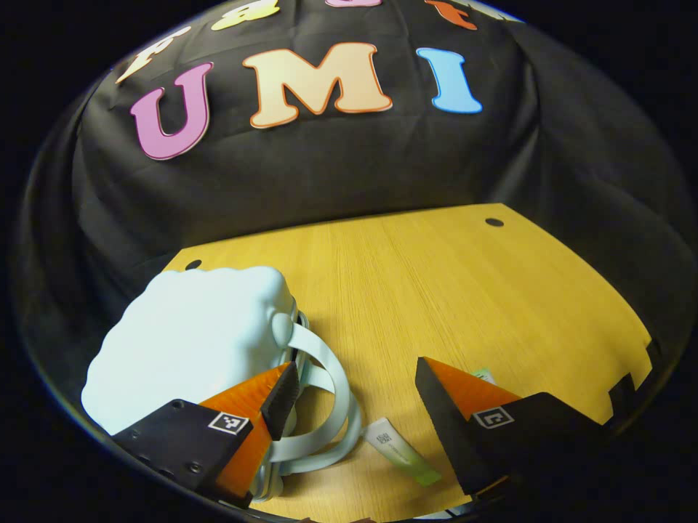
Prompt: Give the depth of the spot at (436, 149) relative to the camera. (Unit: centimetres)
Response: Its depth is about 52.9 centimetres.

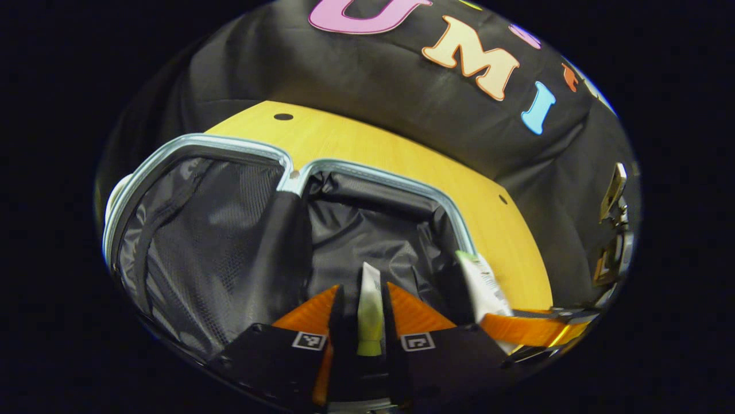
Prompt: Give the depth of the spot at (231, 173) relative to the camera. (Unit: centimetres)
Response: Its depth is about 17.8 centimetres.

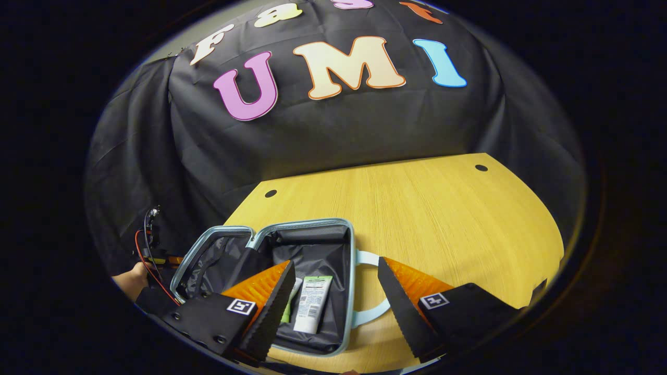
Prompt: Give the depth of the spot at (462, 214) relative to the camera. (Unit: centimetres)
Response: Its depth is about 32.6 centimetres.

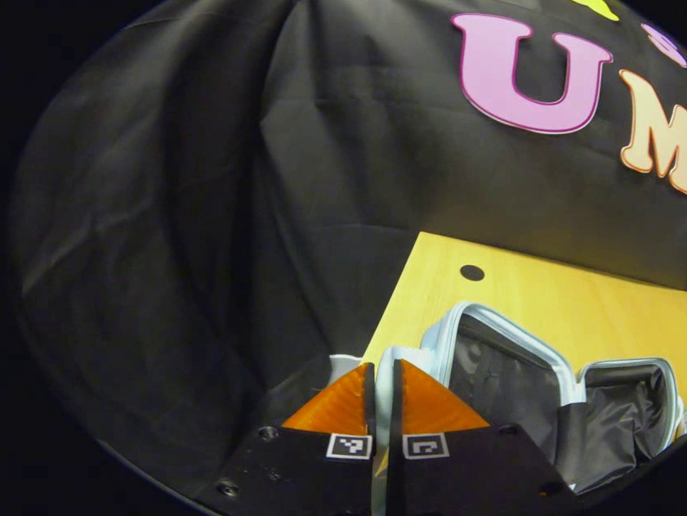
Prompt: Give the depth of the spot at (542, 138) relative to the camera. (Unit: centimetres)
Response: Its depth is about 33.7 centimetres.

